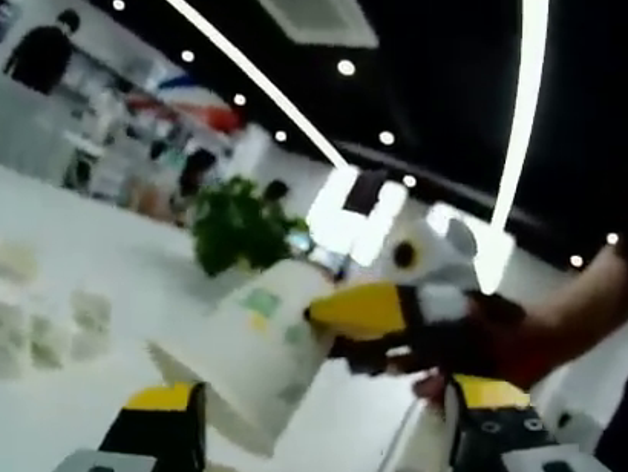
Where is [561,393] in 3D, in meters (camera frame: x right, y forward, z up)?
(3.472, 3.203, -2.186)

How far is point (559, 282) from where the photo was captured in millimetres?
4255

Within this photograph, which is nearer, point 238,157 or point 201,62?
point 201,62

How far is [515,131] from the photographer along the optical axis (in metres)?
2.326

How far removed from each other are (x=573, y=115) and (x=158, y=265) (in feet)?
10.385

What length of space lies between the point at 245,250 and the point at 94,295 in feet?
1.492

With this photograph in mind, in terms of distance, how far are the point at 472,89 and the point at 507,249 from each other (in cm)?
320.3

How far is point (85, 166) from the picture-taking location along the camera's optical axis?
7.012 ft

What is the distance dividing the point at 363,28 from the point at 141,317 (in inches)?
93.49

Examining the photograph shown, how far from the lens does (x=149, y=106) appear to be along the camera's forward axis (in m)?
4.319

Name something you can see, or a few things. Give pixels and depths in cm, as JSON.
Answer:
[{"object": "plant", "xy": [242, 224], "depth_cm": 72.4}]

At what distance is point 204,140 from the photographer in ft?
17.294

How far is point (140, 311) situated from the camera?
0.505 m

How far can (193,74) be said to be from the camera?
471.7 centimetres

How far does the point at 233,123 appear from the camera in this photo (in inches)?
222.68

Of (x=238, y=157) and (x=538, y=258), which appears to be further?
(x=238, y=157)

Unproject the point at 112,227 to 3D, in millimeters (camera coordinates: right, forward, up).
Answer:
(-604, 846, 28)

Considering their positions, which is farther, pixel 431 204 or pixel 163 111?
pixel 431 204
